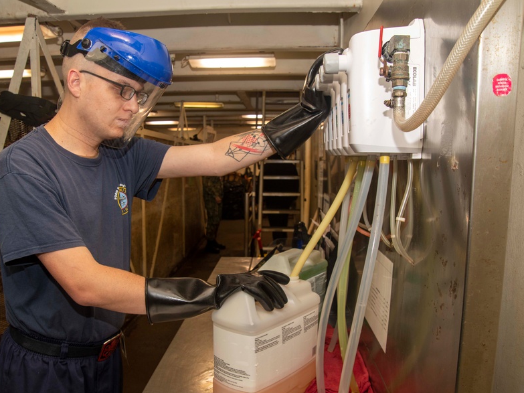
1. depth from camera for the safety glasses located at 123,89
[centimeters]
99.8
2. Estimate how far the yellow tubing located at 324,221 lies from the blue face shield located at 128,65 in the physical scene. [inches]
21.3
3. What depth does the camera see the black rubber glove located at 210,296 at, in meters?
0.945
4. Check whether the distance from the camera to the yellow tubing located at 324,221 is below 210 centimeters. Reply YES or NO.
YES
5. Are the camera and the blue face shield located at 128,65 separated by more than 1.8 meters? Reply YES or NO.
NO
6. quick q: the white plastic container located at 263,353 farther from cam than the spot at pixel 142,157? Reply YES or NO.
NO
